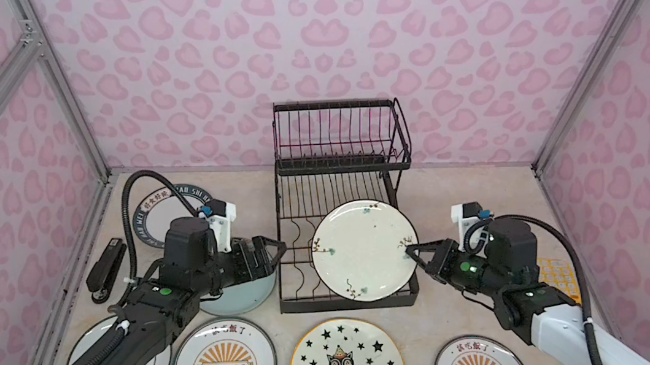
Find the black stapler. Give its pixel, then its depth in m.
(100, 280), 0.969 m
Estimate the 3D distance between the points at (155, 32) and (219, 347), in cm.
67.0
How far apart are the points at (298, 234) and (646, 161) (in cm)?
72.3
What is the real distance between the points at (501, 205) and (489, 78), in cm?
31.2
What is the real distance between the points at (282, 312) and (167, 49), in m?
0.62
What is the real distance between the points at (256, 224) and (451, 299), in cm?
47.8
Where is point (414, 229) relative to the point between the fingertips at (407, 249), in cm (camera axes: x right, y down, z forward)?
1.4, -3.6, 0.8
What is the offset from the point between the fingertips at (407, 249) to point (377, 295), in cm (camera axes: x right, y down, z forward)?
-6.1, 7.9, -2.7
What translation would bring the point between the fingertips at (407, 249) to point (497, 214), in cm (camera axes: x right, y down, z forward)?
13.4, -6.5, -7.2
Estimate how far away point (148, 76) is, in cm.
105.6
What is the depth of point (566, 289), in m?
0.98
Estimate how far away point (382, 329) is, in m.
0.92
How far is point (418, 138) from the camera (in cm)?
120.3
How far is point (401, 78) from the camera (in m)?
1.07
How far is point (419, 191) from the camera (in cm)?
120.1
